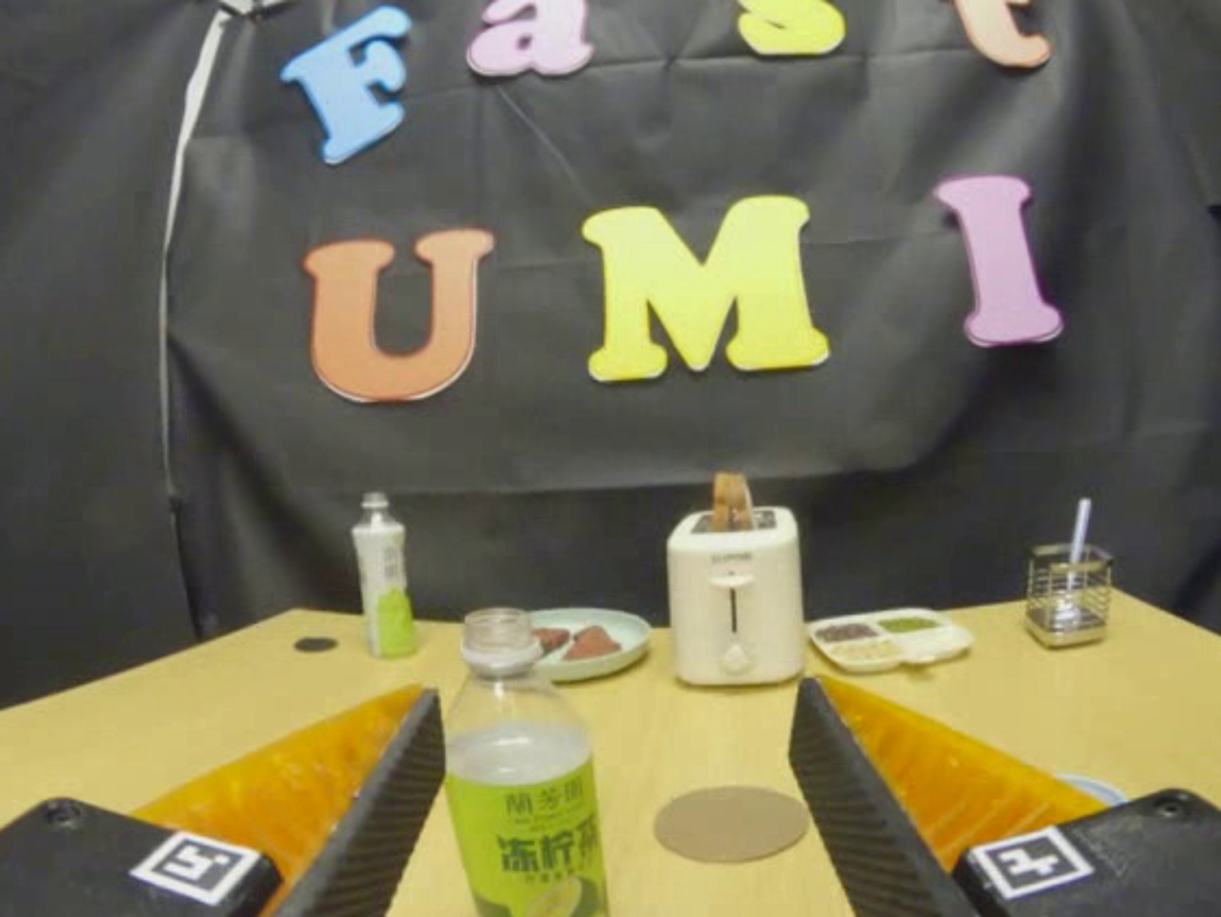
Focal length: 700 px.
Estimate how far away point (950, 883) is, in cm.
6.3
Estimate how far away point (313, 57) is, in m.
1.050
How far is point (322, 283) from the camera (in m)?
1.004
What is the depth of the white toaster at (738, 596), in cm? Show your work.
Real size ~ 12.1 cm
Edge pixels: (669, 601), (801, 593)
Size in the image = sqrt((801 - 669)**2 + (601 - 593)**2) = 132 px
Depth = focal length * real size / size in the image = 700 * 12.1 / 132 = 64.2 cm
